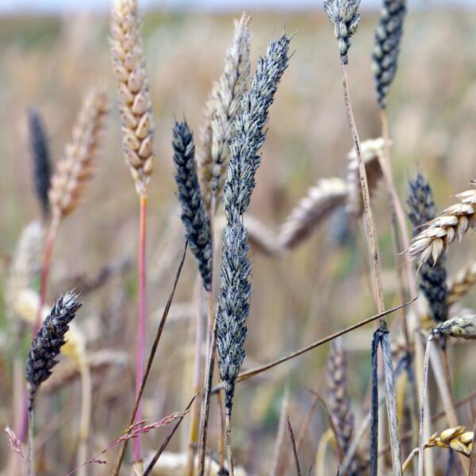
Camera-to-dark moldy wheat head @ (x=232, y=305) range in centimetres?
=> 40.2 cm
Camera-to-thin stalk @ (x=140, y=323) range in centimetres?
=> 51.2 cm
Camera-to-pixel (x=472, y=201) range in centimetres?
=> 42.2 cm
